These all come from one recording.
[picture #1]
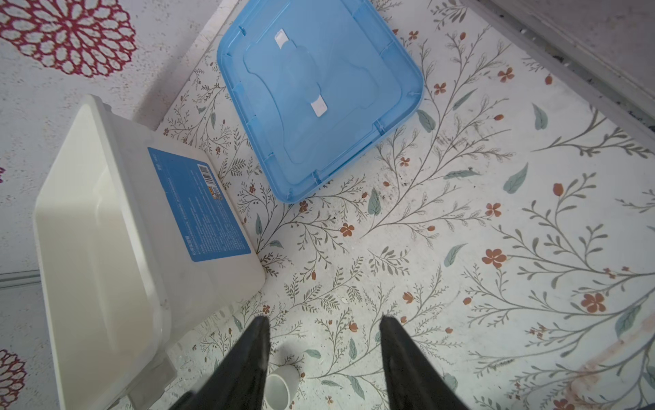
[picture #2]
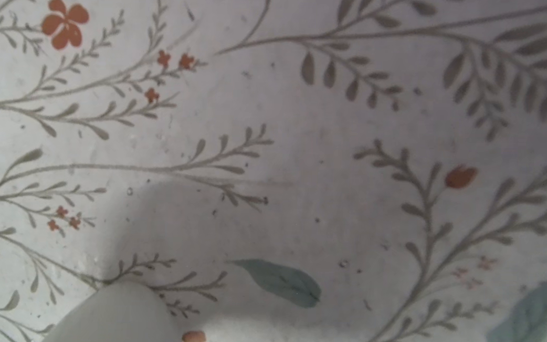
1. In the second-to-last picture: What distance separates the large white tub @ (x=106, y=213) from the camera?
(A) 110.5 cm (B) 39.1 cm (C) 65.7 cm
(B) 39.1 cm
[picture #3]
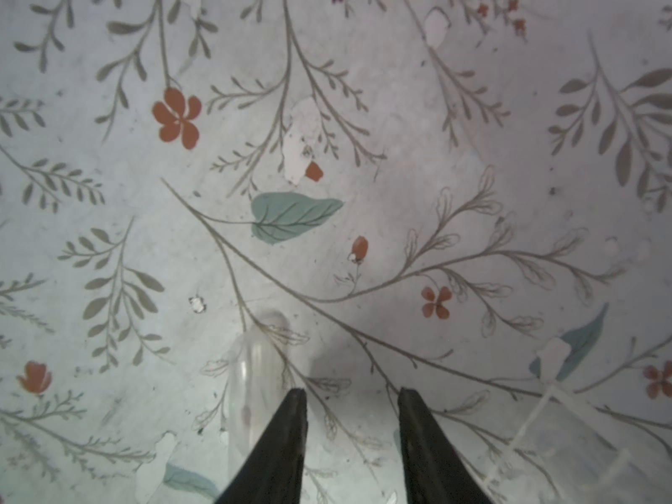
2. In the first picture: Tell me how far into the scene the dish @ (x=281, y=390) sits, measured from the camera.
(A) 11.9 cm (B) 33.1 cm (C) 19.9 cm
(B) 33.1 cm
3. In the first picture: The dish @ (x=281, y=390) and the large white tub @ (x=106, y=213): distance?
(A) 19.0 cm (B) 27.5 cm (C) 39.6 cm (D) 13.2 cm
(C) 39.6 cm
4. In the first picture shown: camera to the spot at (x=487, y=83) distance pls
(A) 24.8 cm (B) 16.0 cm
(A) 24.8 cm
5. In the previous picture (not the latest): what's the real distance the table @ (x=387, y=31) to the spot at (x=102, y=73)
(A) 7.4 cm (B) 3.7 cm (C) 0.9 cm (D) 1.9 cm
(A) 7.4 cm
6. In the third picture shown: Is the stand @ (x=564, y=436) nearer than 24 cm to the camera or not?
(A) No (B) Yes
(B) Yes
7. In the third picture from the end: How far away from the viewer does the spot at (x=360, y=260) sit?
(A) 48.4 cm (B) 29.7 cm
(B) 29.7 cm
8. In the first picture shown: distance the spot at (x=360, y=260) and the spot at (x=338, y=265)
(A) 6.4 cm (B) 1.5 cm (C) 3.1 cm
(C) 3.1 cm
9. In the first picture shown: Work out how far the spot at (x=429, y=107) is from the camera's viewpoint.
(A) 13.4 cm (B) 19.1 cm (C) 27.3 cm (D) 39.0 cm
(C) 27.3 cm
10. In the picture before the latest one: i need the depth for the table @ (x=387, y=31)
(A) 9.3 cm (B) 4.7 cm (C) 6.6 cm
(A) 9.3 cm
